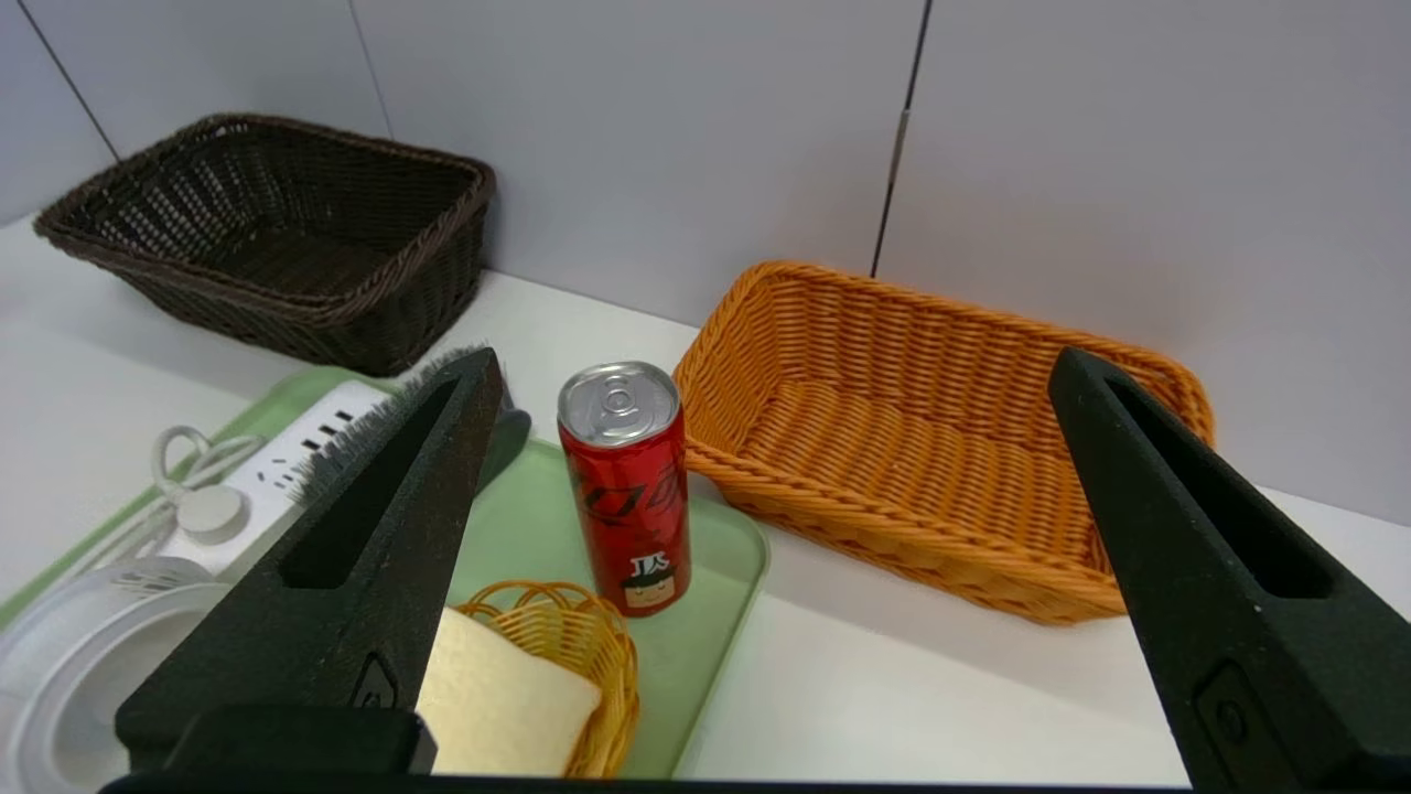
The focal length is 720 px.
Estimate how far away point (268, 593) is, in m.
0.07
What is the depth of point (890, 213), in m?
0.45
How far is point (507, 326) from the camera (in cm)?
59.0
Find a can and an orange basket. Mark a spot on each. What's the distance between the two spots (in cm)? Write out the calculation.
Can: at (620, 400), depth: about 32.0 cm
Orange basket: at (874, 437), depth: about 49.5 cm
Gap across the image: about 15.6 cm
Depth gap = 49.5 - 32.0 = 17.5 cm
Distance = sqrt(gap across the image^2 + depth gap^2) = sqrt(15.6^2 + 17.5^2) = 23.4 cm
